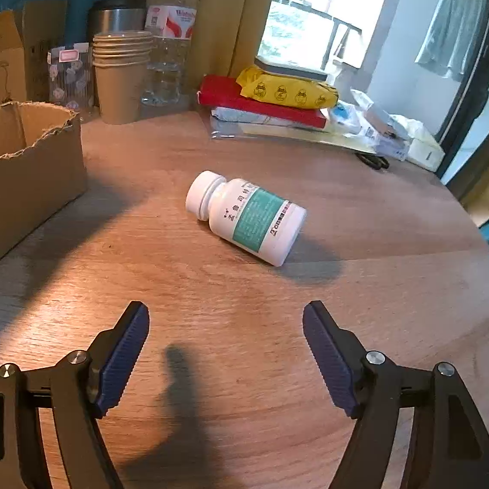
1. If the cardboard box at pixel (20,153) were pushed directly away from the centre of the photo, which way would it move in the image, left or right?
left
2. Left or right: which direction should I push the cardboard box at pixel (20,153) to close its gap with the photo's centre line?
right
